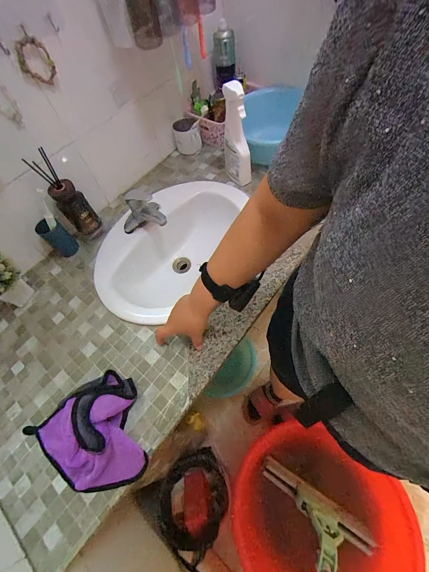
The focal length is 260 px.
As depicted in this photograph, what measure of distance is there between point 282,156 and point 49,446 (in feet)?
2.054

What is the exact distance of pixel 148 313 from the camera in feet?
2.004

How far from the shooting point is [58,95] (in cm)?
57.4

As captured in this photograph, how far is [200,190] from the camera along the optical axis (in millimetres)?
783

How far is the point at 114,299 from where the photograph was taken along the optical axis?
65.0cm

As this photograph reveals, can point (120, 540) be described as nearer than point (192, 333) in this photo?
No

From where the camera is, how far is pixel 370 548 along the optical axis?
77.2cm

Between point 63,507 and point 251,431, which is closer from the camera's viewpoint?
point 63,507

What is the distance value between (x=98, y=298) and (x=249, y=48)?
36.57 inches

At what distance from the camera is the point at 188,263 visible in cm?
82.8

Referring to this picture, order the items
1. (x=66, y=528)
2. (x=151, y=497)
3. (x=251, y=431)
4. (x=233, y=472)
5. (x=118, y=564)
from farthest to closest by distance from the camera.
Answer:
(x=251, y=431)
(x=233, y=472)
(x=151, y=497)
(x=118, y=564)
(x=66, y=528)

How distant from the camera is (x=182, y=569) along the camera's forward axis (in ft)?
2.223

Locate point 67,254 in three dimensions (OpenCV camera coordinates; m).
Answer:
(-0.407, -0.088, 0.717)

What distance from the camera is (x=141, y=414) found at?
507mm

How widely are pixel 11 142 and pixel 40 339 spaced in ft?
1.434

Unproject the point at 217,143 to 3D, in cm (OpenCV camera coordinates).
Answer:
(0.9, -46.8, 84.8)

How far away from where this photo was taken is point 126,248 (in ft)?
2.385

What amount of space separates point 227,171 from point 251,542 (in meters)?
1.100

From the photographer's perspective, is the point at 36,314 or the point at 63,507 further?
the point at 36,314

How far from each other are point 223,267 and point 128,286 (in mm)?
403

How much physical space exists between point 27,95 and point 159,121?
1.273ft

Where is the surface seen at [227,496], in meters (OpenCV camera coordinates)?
(0.044, 0.697, 0.857)

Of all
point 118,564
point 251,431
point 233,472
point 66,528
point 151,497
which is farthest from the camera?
point 251,431
